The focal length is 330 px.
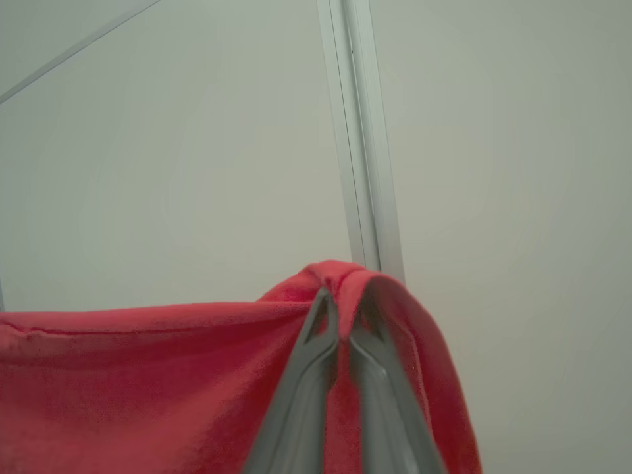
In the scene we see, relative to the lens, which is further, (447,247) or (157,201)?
(157,201)

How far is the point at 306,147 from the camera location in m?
0.481

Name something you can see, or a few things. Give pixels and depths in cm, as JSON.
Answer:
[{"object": "metal post", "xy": [362, 132], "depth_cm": 44.5}]

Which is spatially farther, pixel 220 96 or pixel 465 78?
pixel 220 96

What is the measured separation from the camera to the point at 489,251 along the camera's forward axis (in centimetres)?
37.8

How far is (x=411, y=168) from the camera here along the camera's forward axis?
42.0 centimetres

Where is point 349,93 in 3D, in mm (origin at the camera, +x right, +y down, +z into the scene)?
(44, -192, 450)

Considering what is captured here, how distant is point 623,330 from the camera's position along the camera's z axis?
315 millimetres

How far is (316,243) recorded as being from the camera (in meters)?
0.478

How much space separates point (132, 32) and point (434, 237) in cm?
63.3

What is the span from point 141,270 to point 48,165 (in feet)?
1.138

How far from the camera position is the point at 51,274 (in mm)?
752

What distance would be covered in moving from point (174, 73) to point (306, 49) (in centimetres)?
24.5

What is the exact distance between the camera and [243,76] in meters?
0.522

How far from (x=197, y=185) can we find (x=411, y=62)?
0.374 m

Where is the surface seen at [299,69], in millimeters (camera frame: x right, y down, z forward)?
(-23, -236, 482)

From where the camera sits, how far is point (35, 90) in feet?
2.462
